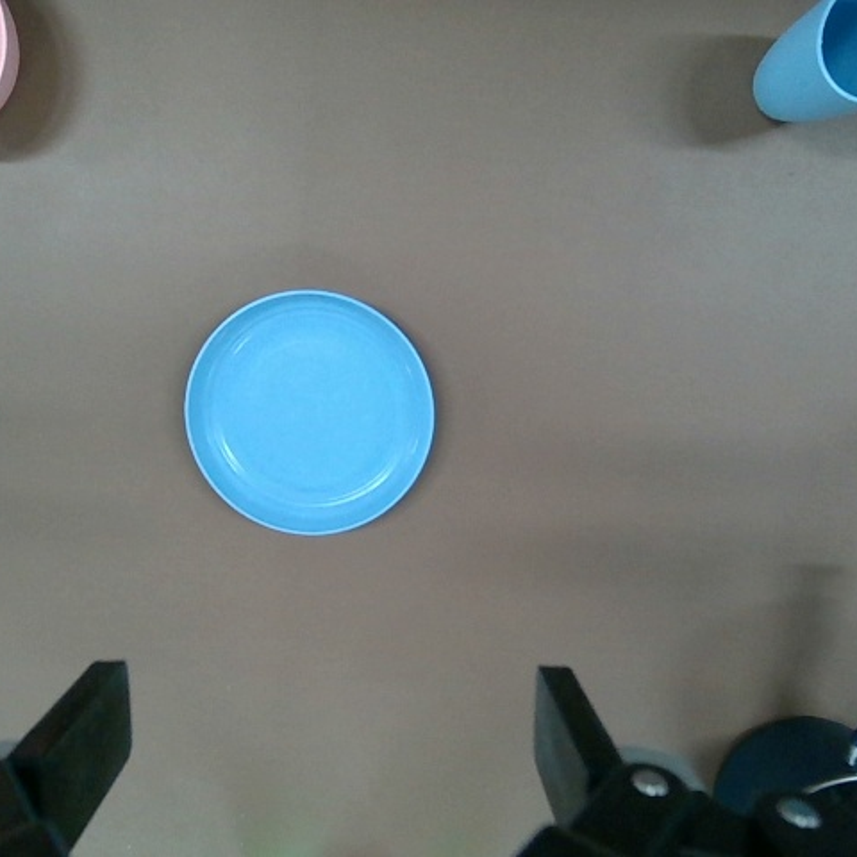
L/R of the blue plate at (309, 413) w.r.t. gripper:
left
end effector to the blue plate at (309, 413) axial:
0.409 metres
